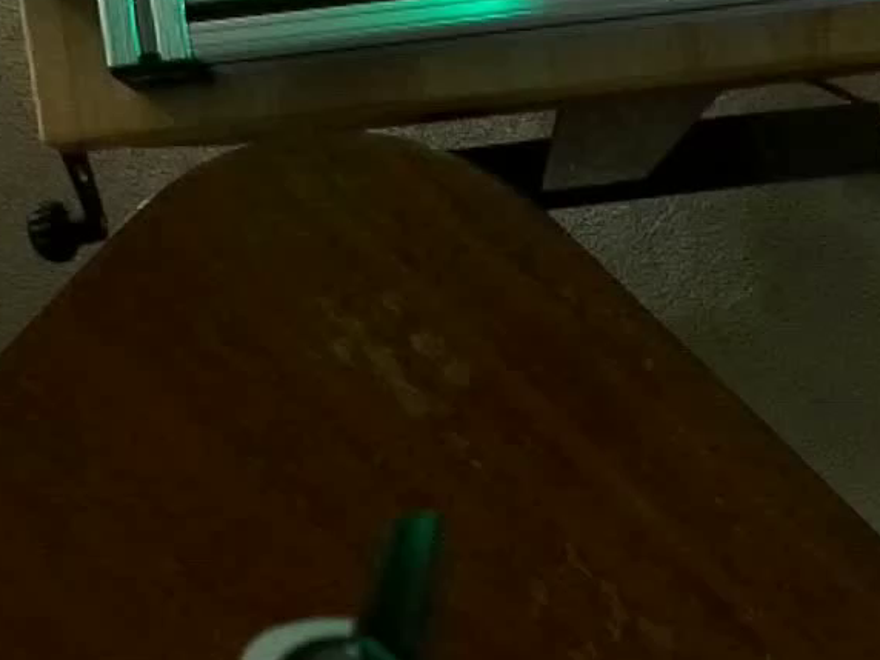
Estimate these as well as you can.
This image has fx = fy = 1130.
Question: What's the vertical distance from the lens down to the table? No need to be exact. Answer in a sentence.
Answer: It's 52 cm up.

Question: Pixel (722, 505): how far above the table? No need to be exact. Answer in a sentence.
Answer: Its height is 0 cm.

